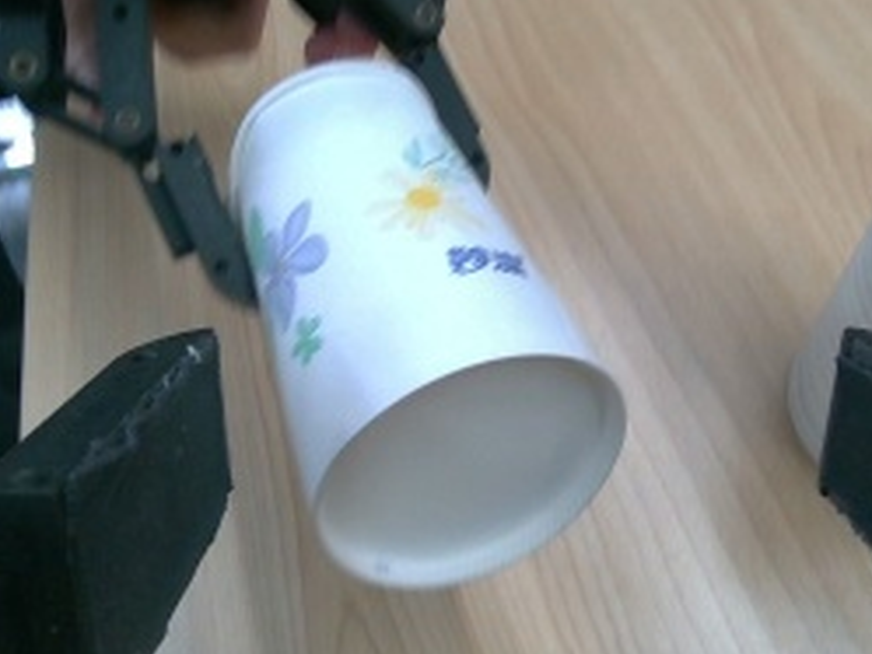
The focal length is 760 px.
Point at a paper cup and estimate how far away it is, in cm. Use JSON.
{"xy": [446, 386], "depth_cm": 12.3}
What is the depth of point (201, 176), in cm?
16.0
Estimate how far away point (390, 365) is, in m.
0.12
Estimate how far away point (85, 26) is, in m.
0.17
